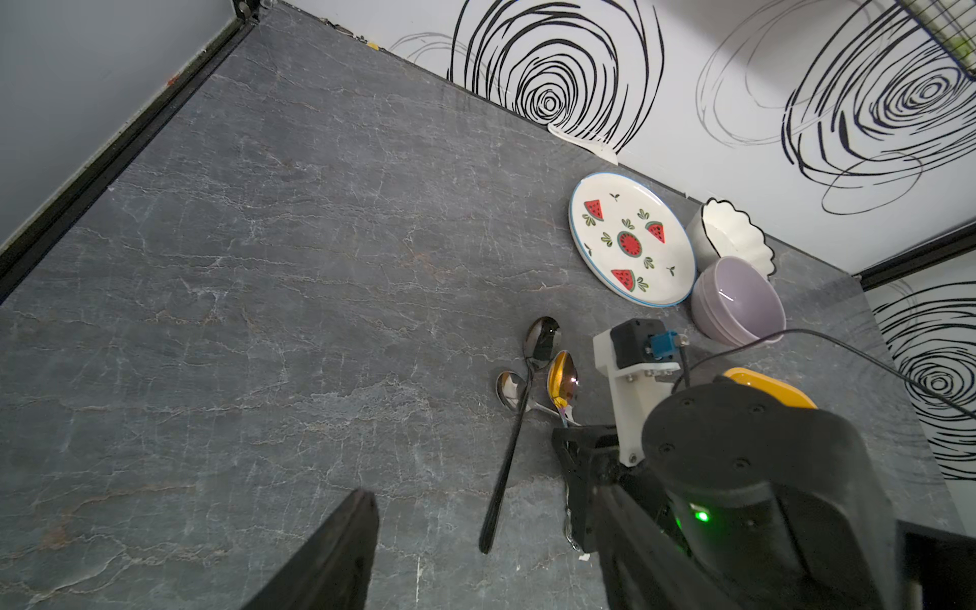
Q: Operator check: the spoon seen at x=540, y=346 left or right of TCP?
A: Going by the photo, right.
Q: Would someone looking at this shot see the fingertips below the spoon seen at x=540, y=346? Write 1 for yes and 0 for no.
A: 1.
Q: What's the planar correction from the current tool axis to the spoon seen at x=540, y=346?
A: You'd move 5.8cm to the right and 10.3cm down.
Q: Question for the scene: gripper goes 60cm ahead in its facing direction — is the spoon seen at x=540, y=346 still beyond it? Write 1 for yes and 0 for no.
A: 0
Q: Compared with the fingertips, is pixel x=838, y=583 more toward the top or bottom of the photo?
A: Pixel x=838, y=583 is closer to the bottom edge than the fingertips.
